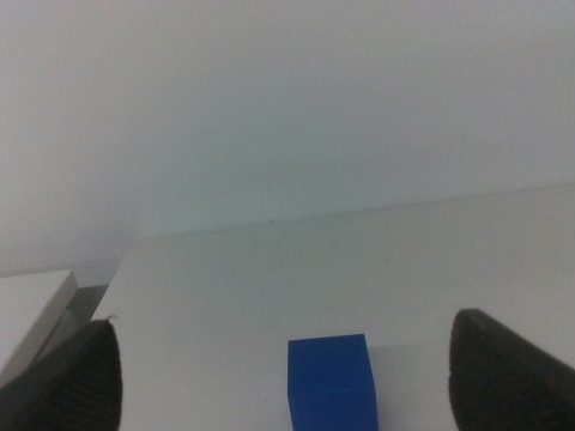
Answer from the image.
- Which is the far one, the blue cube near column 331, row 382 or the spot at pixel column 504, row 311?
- The spot at pixel column 504, row 311.
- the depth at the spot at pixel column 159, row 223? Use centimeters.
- 65 cm.
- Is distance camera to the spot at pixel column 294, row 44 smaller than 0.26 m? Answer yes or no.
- No.
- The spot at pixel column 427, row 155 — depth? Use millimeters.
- 613 mm.
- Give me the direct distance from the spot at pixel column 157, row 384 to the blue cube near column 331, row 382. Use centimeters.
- 16 cm.
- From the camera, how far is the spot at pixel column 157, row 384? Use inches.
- 16 in.
